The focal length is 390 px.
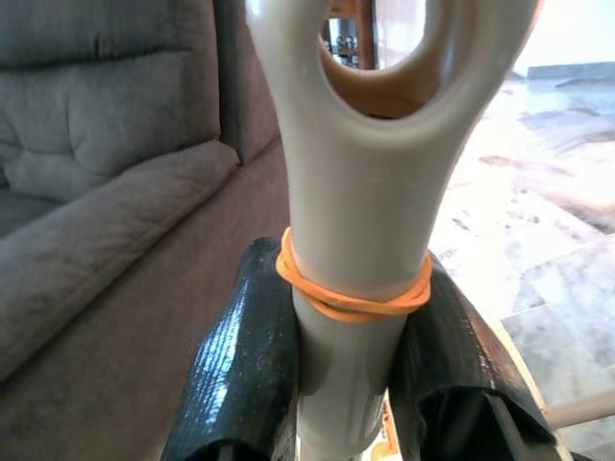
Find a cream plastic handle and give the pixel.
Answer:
(360, 230)

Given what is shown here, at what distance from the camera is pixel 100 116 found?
791 mm

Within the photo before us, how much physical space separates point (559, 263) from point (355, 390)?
1210 mm

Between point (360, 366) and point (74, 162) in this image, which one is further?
point (74, 162)

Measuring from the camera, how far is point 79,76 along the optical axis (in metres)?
0.807

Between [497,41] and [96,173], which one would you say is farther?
[96,173]

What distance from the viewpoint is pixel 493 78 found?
0.200ft

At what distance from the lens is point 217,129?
0.825 metres

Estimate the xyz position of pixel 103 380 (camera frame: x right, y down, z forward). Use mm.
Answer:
(-308, 224, 579)

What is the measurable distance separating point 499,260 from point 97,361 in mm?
1021

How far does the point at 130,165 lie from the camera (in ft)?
2.623

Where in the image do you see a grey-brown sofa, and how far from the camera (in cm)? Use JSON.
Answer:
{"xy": [107, 173], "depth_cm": 81.8}

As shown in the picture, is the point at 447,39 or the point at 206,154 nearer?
the point at 447,39

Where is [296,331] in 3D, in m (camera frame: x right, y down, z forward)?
(-0.002, 0.017, 0.066)

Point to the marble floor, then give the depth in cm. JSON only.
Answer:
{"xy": [539, 220], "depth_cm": 123.5}

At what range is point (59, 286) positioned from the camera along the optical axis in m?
0.513

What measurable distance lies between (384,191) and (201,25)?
827 mm

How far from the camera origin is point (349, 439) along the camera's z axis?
0.088 m

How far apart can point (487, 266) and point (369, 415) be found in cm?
114.3

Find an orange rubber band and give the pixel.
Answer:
(356, 305)

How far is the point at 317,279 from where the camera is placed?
5.9 centimetres
